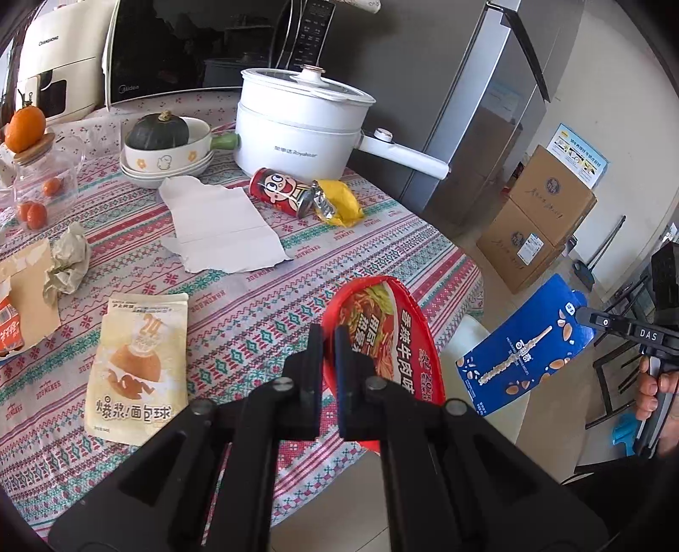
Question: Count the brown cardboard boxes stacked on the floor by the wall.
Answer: There are two brown cardboard boxes.

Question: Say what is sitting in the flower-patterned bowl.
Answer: A small dark green pumpkin

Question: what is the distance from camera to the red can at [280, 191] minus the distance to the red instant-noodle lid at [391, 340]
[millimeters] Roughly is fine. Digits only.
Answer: 188

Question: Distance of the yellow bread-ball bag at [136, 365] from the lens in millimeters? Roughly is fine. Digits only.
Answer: 160

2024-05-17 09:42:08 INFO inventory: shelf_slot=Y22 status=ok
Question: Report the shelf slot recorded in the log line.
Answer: Y22

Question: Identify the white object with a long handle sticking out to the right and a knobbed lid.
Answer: It is a white electric cooking pot.

